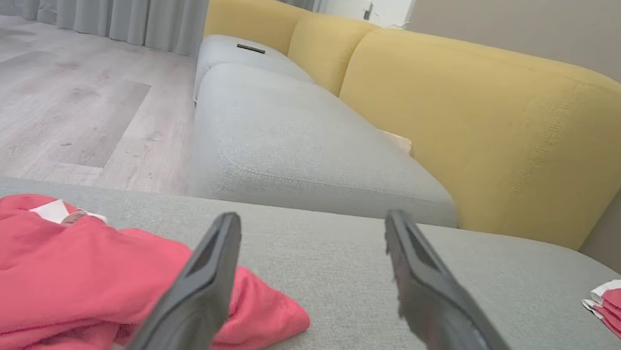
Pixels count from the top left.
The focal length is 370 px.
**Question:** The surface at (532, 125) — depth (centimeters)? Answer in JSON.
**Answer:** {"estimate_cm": 75.9}

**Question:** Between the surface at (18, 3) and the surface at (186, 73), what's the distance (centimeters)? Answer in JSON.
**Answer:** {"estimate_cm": 164.1}

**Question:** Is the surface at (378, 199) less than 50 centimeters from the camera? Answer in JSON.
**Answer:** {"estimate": false}

